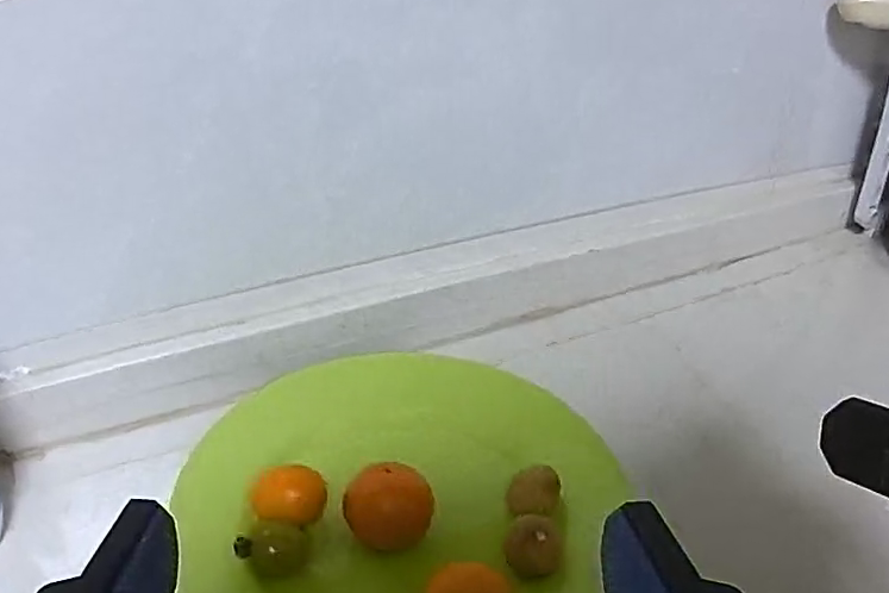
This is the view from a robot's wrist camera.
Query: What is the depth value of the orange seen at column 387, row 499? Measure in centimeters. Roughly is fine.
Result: 31 centimeters
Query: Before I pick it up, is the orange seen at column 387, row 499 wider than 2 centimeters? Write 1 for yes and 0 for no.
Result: 1
